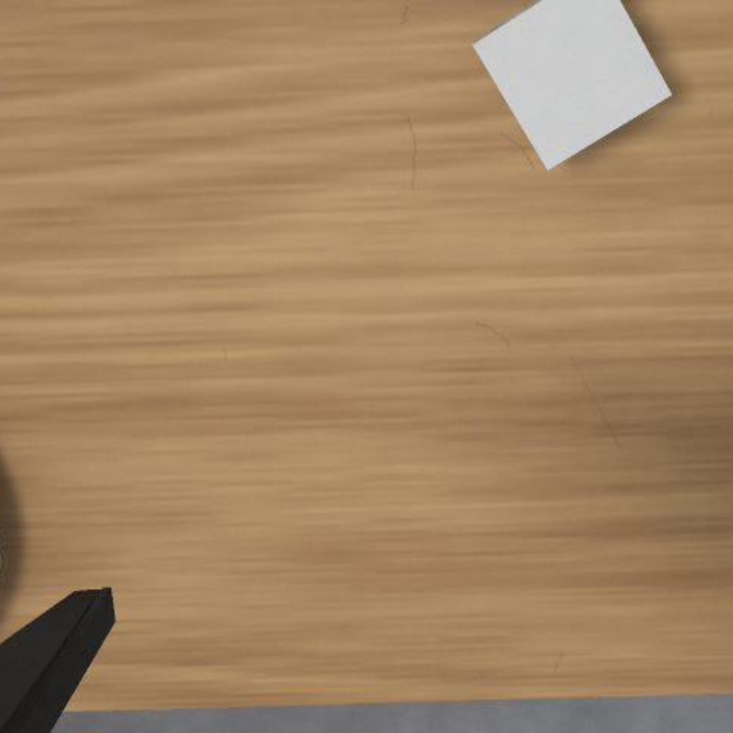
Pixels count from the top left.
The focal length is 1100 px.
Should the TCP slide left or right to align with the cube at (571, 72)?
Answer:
Right.
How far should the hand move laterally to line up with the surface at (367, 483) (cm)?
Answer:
Left by 4.2 centimetres.
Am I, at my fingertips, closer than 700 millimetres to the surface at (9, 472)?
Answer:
Yes.
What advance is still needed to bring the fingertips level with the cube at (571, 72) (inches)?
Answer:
7.3 inches.
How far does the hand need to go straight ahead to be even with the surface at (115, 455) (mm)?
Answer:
230 millimetres.
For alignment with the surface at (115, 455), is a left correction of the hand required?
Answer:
Yes.
